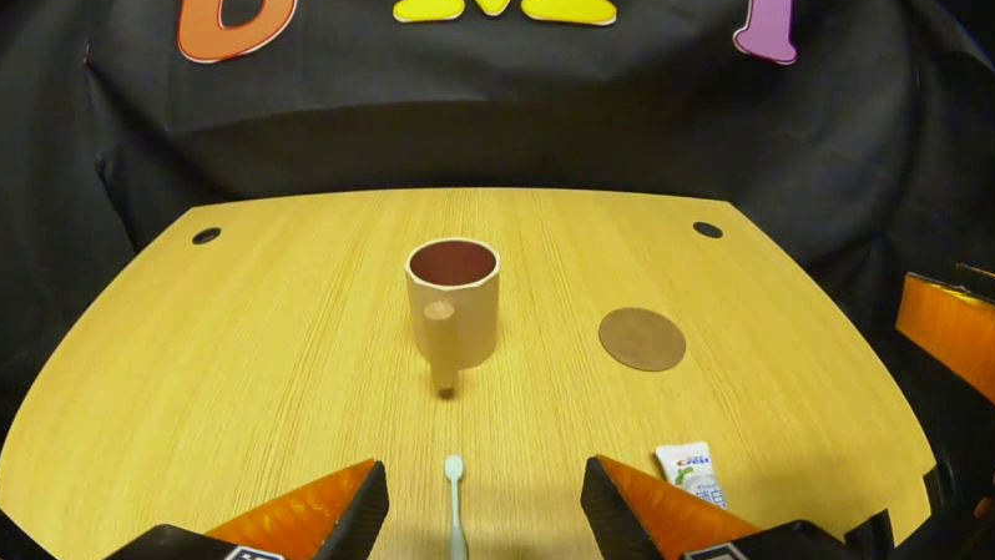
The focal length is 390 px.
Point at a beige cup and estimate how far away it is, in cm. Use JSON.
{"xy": [450, 267], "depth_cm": 31.9}
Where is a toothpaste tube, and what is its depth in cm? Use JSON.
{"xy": [683, 458], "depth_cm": 22.8}
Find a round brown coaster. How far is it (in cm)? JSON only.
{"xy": [645, 342], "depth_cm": 33.6}
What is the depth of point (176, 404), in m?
0.252
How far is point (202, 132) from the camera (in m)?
0.481
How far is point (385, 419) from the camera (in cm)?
27.0
